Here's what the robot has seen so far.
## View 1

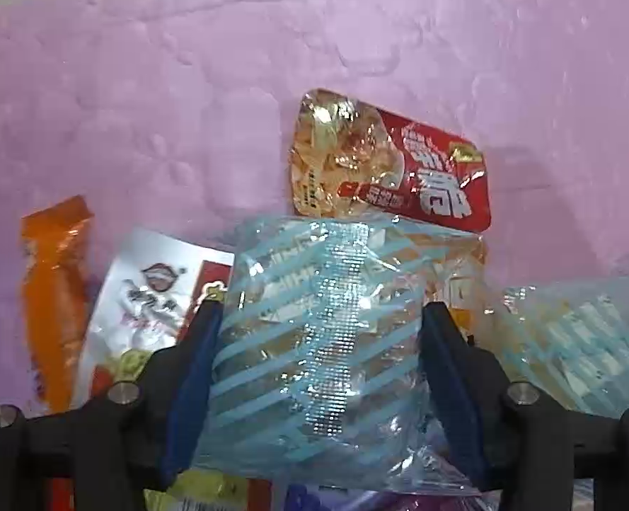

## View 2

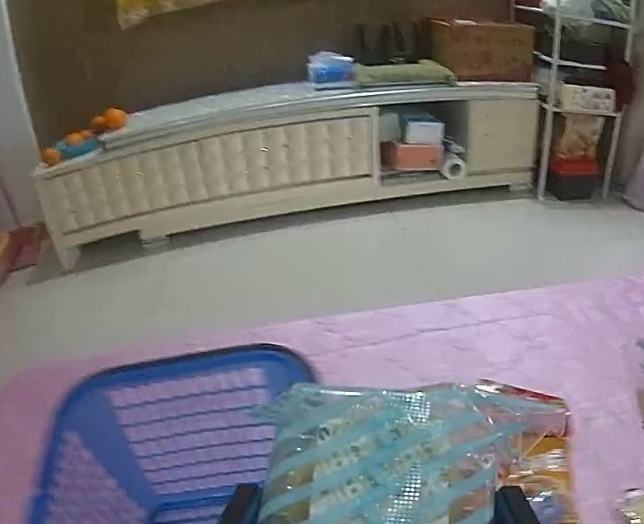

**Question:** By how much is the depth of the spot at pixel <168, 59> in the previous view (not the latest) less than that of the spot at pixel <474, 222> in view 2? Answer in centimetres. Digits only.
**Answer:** 142.7

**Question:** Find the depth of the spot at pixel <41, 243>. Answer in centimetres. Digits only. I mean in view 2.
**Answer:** 181.1

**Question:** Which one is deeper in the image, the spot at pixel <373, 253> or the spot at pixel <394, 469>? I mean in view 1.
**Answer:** spot at pixel <373, 253>

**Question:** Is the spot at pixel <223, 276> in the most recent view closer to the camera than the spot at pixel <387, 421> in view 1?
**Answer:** nope

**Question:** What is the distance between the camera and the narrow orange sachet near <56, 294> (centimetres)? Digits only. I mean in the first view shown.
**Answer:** 12.7

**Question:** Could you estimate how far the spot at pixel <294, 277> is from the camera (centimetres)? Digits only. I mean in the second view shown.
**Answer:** 139.9

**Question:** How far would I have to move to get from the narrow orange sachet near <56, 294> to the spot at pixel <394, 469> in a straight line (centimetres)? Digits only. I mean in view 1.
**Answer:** 12.0

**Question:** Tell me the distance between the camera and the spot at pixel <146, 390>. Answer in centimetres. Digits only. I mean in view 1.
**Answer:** 8.1

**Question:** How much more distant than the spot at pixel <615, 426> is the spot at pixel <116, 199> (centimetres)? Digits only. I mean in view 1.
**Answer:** 7.9

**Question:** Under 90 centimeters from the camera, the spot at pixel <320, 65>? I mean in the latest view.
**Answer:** nope

